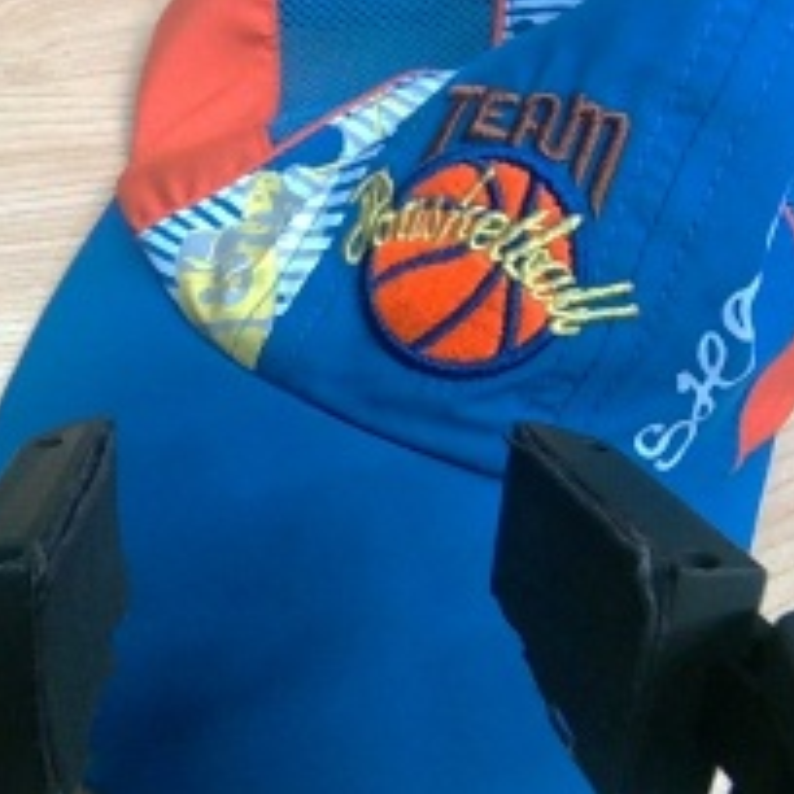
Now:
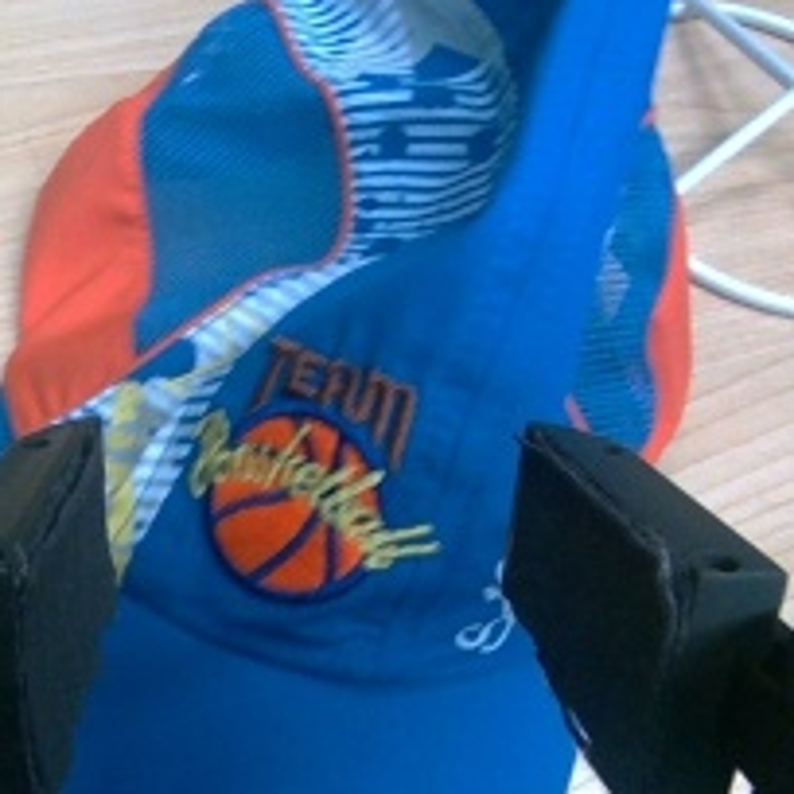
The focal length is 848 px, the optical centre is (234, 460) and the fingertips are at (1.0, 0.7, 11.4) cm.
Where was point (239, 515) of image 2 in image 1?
[402, 277]
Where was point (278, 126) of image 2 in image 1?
out of view
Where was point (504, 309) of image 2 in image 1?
[746, 18]
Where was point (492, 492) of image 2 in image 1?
[709, 247]
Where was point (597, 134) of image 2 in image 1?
out of view
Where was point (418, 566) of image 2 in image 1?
[611, 332]
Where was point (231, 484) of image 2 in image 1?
[395, 245]
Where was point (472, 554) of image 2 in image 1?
[675, 321]
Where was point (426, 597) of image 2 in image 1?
[613, 375]
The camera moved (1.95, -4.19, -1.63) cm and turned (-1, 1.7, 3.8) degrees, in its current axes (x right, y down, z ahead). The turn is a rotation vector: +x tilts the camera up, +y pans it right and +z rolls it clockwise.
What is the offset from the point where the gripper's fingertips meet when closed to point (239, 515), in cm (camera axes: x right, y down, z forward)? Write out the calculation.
In image 1: (402, 277)
Lens distortion: small
Without the rotation = (402, 277) rotated by (1, -1.7, -3.8) degrees = (364, 253)
Parallax in y = 253 - 515 = -262 px
Pixels from centre = 253 - 460 = -207 px
Depth = (focal length * move down - pixels from centre * move ahead) / parallax = (848 * (-4.19) - (-207) * (-1.63)) / (-262) = (-3553.12 - 337.41) / (-262) = -3890.53 / (-262) = 14.8 cm
Right of the camera = (x - centre x) * depth / focal length = (239 - 234) * 14.8 / 848 = 0.1 cm
Down from the camera = (y - centre y) * depth / focal length = (515 - 460) * 14.8 / 848 = 1.0 cm
Offset = (right, down, depth) - fingertips = (0.1, 1.0, 14.8) - (1.0, 0.7, 11.4) = (-0.9, 0.3, 3.4) cm
Between the fingers? no
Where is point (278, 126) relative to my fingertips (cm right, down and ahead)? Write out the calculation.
In image 1: out of view, so can't triangulate
Estimated depth: about 20.4 cm
Right of the camera = (x - centre x) * depth / focal length = (278 - 234) * 20.4 / 848 = 1.1 cm
Down from the camera = (y - centre y) * depth / focal length = (126 - 460) * 20.4 / 848 = -8.0 cm
Offset = (right, down, depth) - fingertips = (1.1, -8.0, 20.4) - (1.0, 0.7, 11.4) = (0.1, -8.7, 9.0) cm
Between the fingers? no
